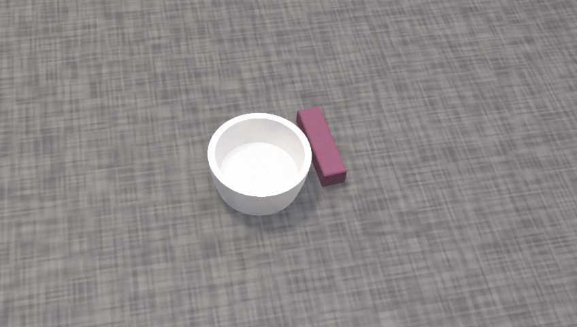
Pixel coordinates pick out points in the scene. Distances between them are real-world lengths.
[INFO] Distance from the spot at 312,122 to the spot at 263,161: 0.041 m
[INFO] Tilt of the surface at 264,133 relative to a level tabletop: 81 deg
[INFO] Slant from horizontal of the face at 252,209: 79 deg
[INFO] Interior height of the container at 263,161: 0.021 m
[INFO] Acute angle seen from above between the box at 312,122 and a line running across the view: 73 deg
